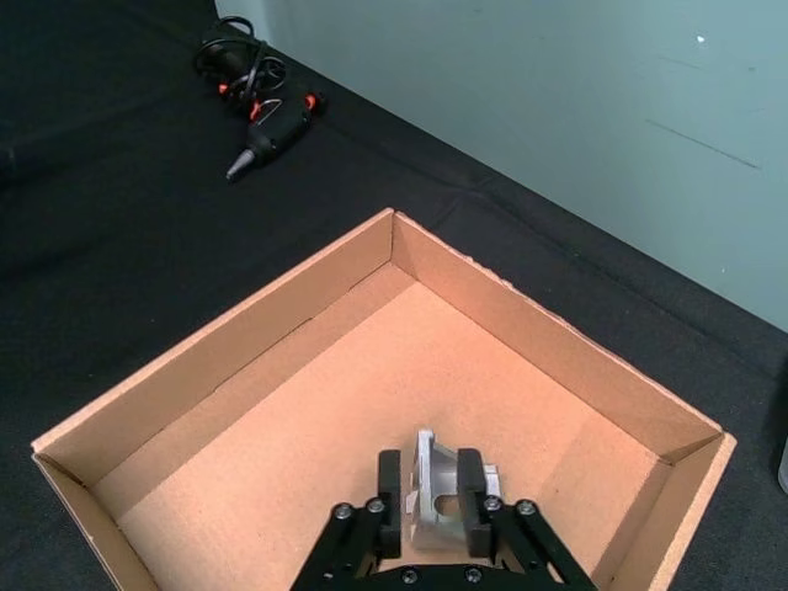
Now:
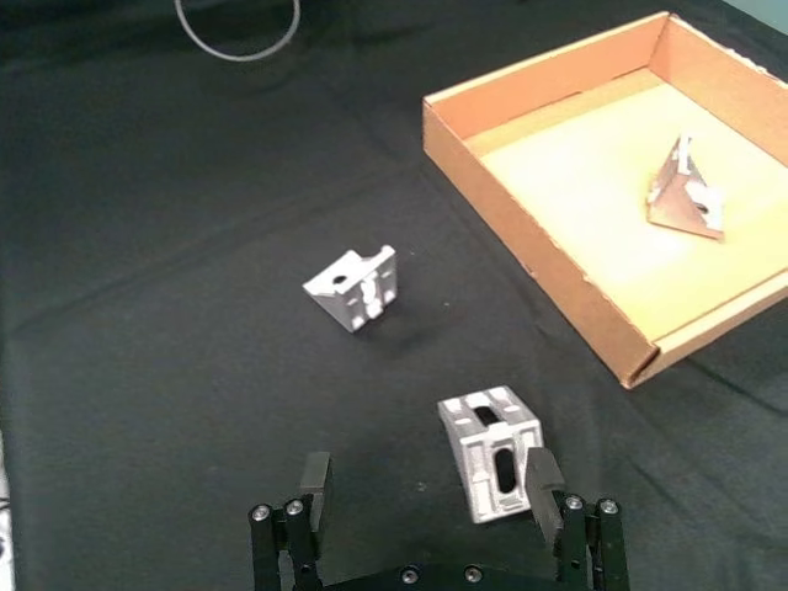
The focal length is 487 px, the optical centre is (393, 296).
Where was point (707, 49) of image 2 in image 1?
[445, 255]
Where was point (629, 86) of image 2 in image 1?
[373, 294]
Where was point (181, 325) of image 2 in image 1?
out of view
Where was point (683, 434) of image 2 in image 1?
out of view
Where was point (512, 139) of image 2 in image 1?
[219, 424]
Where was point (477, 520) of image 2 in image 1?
out of view
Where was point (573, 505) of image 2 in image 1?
on the gripper
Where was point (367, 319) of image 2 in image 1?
out of view
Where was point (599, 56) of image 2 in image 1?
[318, 278]
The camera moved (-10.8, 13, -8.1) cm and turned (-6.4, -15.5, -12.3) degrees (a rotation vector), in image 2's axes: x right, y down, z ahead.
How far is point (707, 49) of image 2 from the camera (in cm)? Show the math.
Same point in image 1: (445, 255)
Lens distortion: small
Corrected for the turn = (445, 255) rotated by (6.4, 15.5, 12.3) degrees = (601, 223)
Parallax in y = 223 - 49 = 174 px
Pixels from centre = 223 - 296 = -73 px
Depth = (focal length * move down - pixels from centre * move ahead) / parallax = (487 * 13 - (-73) * (-8.1)) / 174 = (6331 - 591.3) / 174 = 5739.7 / 174 = 33.0 cm
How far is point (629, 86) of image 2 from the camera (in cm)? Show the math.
Same point in image 1: (373, 294)
Lens distortion: small
Corrected for the turn = (373, 294) rotated by (6.4, 15.5, 12.3) degrees = (513, 249)
Parallax in y = 249 - 86 = 163 px
Pixels from centre = 249 - 296 = -47 px
Depth = (focal length * move down - pixels from centre * move ahead) / parallax = (487 * 13 - (-47) * (-8.1)) / 163 = (6331 - 380.7) / 163 = 5950.3 / 163 = 36.5 cm
